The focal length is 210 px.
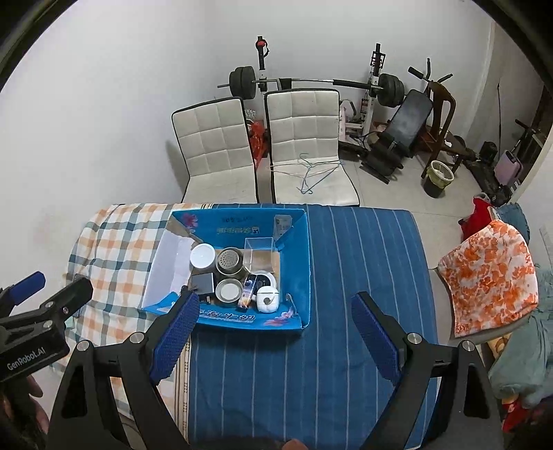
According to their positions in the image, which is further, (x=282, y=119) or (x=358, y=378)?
(x=282, y=119)

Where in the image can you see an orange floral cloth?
(491,273)

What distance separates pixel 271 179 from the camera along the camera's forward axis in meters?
1.13

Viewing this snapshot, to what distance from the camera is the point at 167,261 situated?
0.45m

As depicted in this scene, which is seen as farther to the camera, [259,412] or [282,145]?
[282,145]

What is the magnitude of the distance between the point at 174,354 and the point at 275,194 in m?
1.00

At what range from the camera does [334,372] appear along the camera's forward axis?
38.8 centimetres

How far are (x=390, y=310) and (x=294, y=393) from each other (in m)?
0.30

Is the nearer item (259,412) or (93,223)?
(259,412)

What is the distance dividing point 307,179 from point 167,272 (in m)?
0.87

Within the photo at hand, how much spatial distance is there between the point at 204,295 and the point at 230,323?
0.388 feet

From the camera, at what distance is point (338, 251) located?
0.55m

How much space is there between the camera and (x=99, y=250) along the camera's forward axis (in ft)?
1.82

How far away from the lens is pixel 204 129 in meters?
1.01

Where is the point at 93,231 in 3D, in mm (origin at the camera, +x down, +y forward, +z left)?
(-10, 580, 683)

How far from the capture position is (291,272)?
0.47 m

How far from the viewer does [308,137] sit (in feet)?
3.58

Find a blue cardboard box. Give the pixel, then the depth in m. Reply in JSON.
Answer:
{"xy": [297, 263], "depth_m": 0.441}

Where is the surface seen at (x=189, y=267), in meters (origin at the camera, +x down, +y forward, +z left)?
(0.083, 0.506, 0.218)
